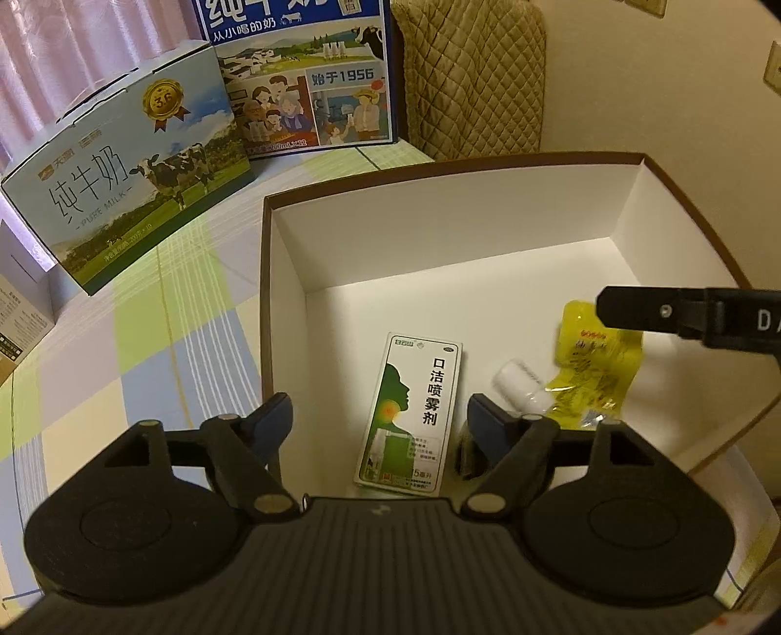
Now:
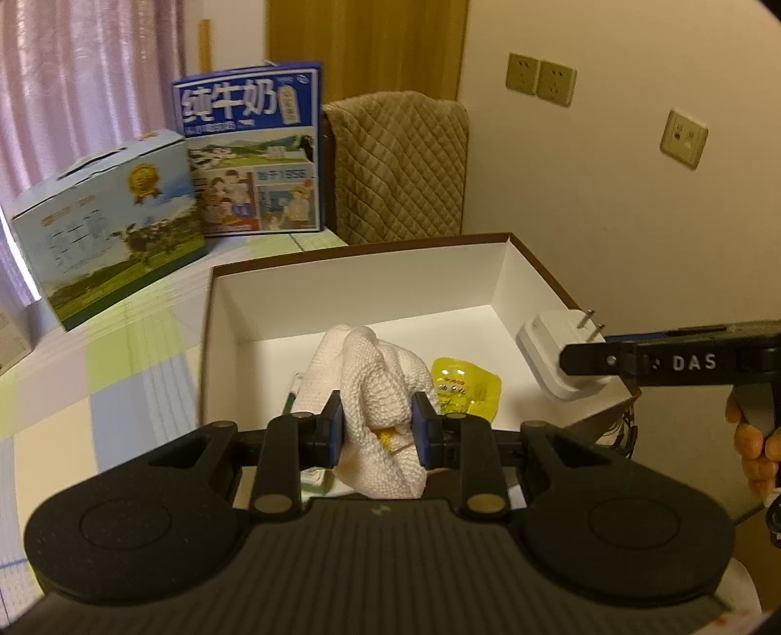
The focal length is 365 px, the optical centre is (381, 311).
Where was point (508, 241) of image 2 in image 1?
[641, 163]
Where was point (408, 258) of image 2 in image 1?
[532, 177]
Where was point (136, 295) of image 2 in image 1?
[171, 239]
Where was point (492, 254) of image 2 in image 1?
[620, 177]
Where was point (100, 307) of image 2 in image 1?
[128, 260]
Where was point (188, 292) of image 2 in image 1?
[234, 229]
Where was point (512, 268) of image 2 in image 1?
[644, 196]
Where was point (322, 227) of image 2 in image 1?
[396, 138]
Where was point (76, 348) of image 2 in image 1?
[104, 315]
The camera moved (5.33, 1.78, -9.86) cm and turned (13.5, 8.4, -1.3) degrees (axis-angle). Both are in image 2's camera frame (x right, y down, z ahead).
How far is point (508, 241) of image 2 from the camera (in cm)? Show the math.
Same point in image 1: (641, 163)
Lens distortion: too large to triangulate
Depth ~ 41.4 cm
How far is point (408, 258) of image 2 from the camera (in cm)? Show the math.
Same point in image 1: (532, 177)
Lens distortion: too large to triangulate
Depth ~ 39.5 cm
